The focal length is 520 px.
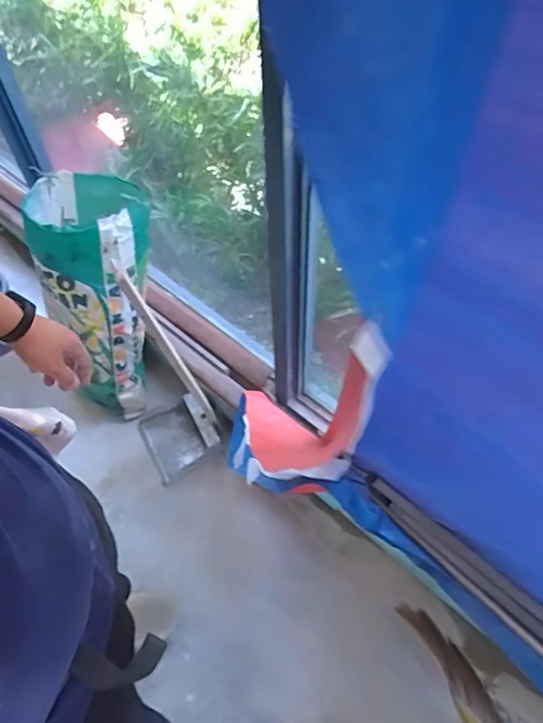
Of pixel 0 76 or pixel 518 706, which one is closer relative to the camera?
pixel 518 706

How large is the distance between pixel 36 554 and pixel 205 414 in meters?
1.112

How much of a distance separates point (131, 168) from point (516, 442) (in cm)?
174.8

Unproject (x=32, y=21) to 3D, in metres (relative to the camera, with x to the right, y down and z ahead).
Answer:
(-0.974, -1.384, 2.040)

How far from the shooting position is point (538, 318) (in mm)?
662

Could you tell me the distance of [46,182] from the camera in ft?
4.080

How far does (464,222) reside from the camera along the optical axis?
62.3 cm

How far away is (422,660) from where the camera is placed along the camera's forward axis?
1.163 meters

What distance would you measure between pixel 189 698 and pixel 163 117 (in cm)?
178.6

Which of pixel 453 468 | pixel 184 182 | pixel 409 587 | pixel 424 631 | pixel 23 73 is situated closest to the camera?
pixel 453 468

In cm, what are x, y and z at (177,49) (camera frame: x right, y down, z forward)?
(-33.3, -109.7, 178.2)

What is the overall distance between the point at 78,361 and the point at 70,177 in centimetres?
78.0

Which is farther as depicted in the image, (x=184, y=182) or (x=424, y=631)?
(x=184, y=182)

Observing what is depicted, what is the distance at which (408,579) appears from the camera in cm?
126.9

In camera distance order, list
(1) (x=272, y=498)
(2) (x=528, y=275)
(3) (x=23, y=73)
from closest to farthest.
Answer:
(2) (x=528, y=275), (1) (x=272, y=498), (3) (x=23, y=73)

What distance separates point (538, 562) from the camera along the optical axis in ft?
3.375

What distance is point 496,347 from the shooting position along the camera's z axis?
747mm

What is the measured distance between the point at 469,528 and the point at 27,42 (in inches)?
99.55

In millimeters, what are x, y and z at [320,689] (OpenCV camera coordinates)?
(106, 716, 1183)

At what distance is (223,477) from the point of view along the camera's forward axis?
1.465m

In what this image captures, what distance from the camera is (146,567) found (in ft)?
4.438

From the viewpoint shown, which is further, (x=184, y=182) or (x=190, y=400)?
(x=184, y=182)

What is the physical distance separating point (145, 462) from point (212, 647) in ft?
1.654
